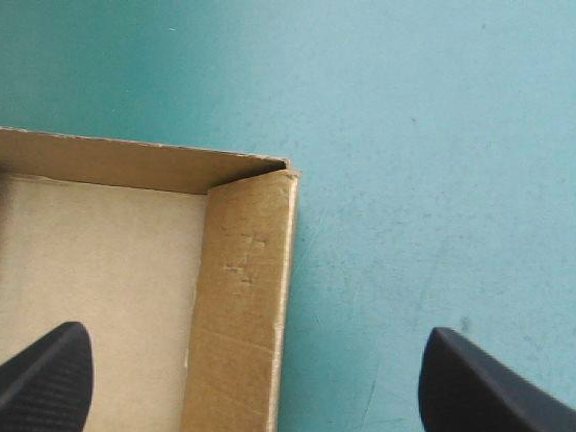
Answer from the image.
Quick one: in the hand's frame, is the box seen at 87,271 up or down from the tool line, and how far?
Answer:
down by 89 millimeters
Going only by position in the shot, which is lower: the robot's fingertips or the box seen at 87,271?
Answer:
the robot's fingertips
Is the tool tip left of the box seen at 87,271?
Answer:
no
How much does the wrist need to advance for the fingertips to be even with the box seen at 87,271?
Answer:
approximately 232 millimeters
